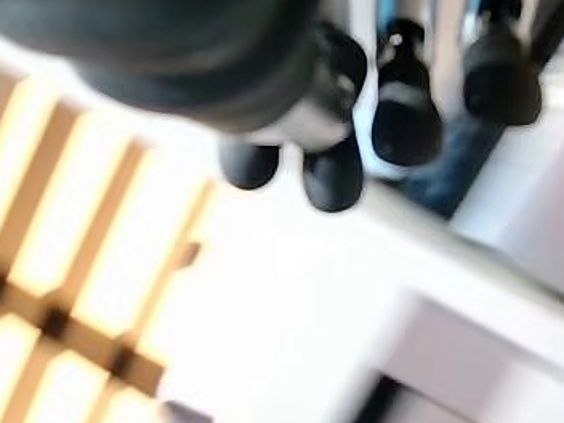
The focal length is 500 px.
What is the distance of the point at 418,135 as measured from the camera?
12.9 centimetres

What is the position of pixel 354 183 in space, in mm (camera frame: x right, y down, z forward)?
(19, -7, 127)

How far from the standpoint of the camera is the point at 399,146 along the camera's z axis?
129mm

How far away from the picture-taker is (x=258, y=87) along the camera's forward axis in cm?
6.9

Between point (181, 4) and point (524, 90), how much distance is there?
0.342ft

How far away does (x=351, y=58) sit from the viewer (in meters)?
0.123

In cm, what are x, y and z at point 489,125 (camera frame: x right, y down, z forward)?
(5.4, -2.2, 12.7)

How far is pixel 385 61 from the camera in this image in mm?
140

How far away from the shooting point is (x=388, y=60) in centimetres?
13.9

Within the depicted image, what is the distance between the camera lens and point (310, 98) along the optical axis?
8.5 centimetres

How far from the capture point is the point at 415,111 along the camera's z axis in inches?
5.13

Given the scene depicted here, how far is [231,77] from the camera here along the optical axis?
0.065 metres

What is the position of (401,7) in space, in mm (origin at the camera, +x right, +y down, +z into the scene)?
(34, -59, 139)
